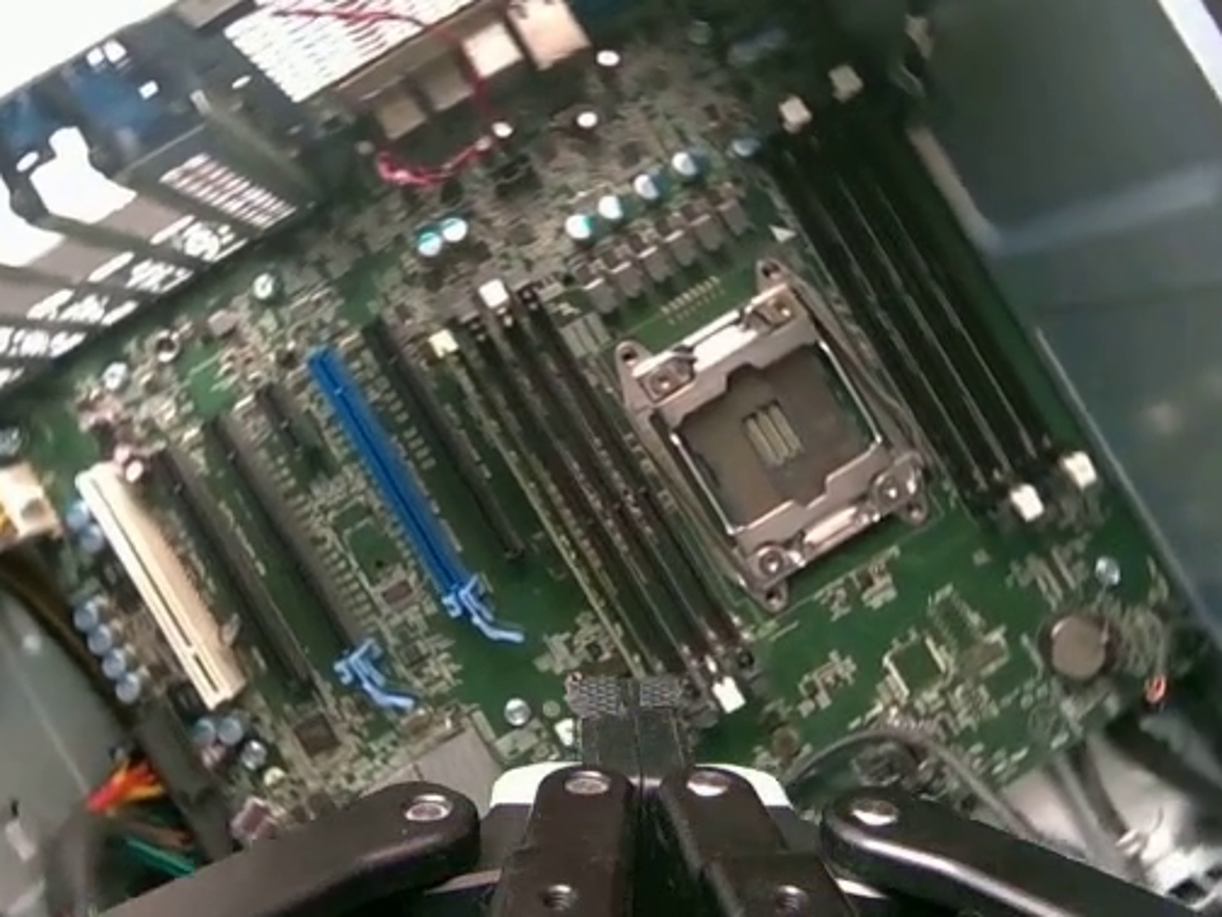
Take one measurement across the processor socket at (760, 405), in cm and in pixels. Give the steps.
True size ≈ 8.4 cm
Endpoints: (711, 324), (843, 542)
Apparent size = √((843 − 711)² + (542 − 324)²) = 255 px
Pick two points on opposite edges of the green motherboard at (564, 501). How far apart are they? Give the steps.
True size ≈ 30.7 cm
Endpoints: (182, 715), (980, 270)
Apparent size = √((980 − 182)² + (715 − 270)²) = 914 px
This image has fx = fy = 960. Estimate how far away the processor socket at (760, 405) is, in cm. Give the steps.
Depth = focal length × true size / apparent size = 960 × 8.4 / 255 = 31.6 cm
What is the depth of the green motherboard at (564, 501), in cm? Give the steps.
Depth = focal length × true size / apparent size = 960 × 30.7 / 914 = 32.2 cm
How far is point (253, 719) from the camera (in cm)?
31.7
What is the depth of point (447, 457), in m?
0.315
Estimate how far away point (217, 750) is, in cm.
30.8
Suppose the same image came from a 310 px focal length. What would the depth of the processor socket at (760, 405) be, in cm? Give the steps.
Depth = focal length × true size / apparent size = 310 × 8.4 / 255 = 10.2 cm
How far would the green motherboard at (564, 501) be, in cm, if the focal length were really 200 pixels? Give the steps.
Depth = focal length × true size / apparent size = 200 × 30.7 / 914 = 6.7 cm
